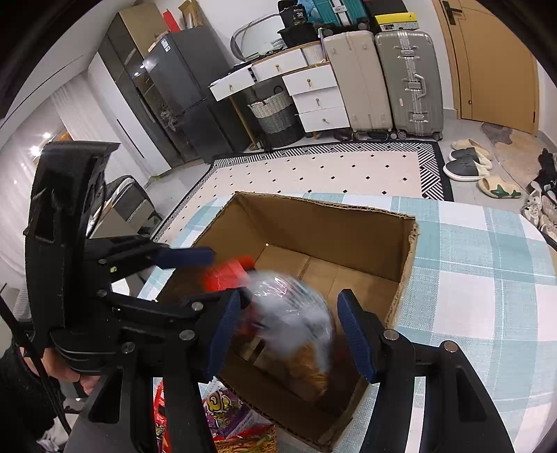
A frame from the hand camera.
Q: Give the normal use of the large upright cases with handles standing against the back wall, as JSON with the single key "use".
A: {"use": "carrying clothes and belongings when travelling"}
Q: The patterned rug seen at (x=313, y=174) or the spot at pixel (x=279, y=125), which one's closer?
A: The patterned rug seen at (x=313, y=174).
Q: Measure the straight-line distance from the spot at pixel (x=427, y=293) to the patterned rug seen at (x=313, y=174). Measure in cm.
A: 111.7 cm.
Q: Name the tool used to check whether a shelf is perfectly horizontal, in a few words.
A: a spirit level
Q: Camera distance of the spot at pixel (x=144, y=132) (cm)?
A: 209.8 cm.
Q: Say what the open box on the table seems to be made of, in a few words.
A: brown cardboard
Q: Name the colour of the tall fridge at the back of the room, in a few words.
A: dark grey
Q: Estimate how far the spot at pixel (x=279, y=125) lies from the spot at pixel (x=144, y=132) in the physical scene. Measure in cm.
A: 200.2 cm.
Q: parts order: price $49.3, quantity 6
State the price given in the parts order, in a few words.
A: $49.3
